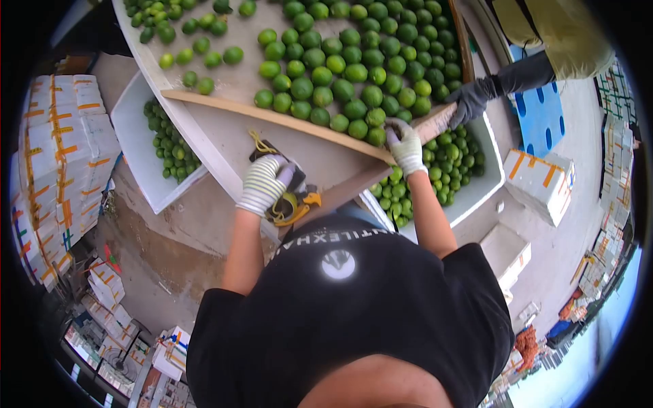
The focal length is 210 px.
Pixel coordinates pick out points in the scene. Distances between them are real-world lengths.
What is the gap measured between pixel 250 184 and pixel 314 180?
0.257 metres

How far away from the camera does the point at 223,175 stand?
0.513m

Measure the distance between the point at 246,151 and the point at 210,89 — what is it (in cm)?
21.0

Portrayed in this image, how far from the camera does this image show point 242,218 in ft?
1.232

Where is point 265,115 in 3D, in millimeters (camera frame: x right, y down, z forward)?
(-156, -196, 468)

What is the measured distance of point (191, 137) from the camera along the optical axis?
1.494 feet

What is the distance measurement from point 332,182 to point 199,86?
1.568 ft

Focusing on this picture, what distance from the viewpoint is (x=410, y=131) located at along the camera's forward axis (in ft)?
1.350

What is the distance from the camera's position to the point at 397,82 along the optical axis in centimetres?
46.4

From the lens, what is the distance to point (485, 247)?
60.45 inches

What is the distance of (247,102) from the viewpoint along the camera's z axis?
0.470 m

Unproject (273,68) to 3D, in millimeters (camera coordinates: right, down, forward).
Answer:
(-140, -319, 440)

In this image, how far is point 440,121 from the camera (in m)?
0.482

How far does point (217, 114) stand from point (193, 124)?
83 millimetres

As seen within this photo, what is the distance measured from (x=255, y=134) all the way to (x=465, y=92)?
592 mm

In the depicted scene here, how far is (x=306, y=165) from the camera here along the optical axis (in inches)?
23.32

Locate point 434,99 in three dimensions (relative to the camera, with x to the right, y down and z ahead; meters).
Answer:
(0.310, -0.286, 0.515)
